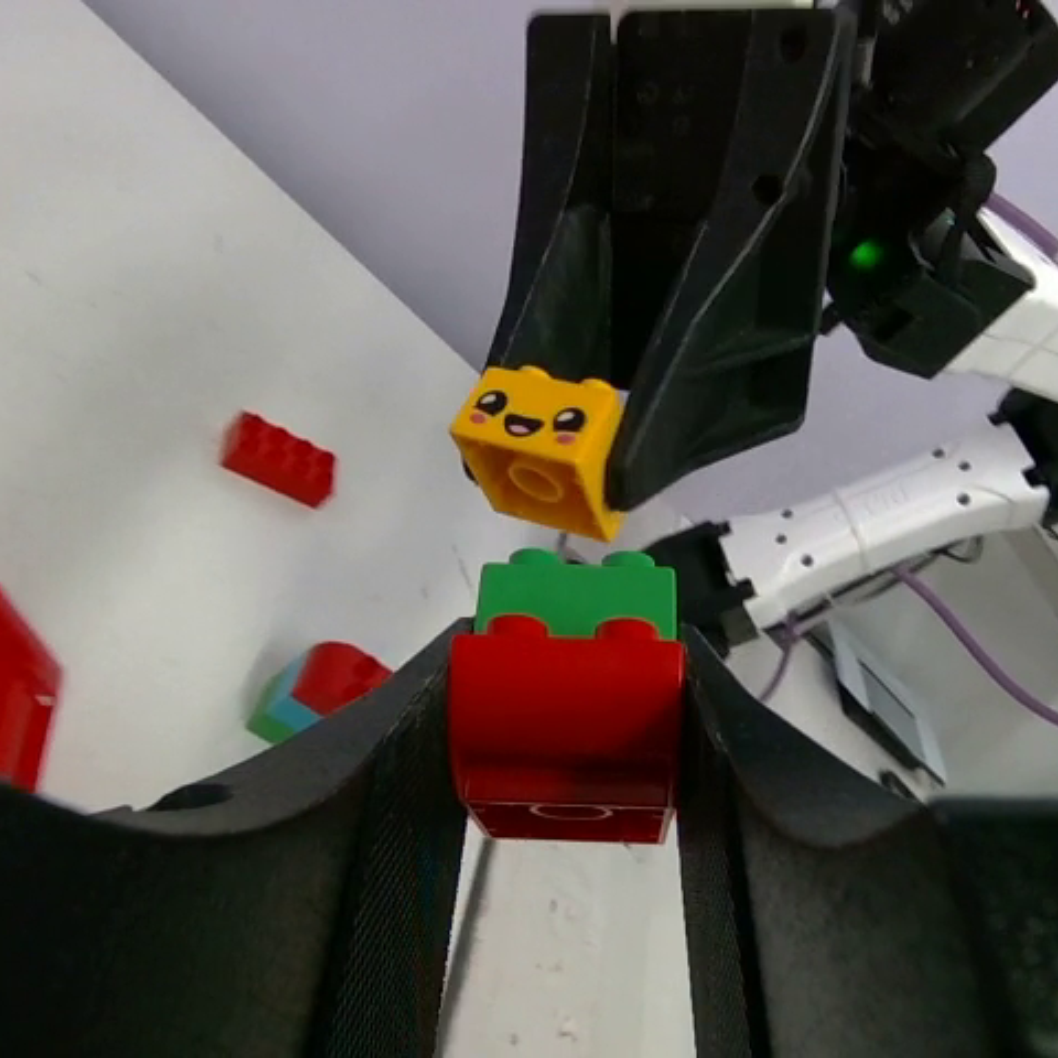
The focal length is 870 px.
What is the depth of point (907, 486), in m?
0.53
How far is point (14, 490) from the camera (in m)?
0.39
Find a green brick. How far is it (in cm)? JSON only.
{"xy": [578, 591], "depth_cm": 13.6}
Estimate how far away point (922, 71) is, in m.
0.26
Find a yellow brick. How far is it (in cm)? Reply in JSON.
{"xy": [545, 448], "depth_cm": 17.3}
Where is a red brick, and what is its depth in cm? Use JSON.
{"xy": [567, 717], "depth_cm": 11.5}
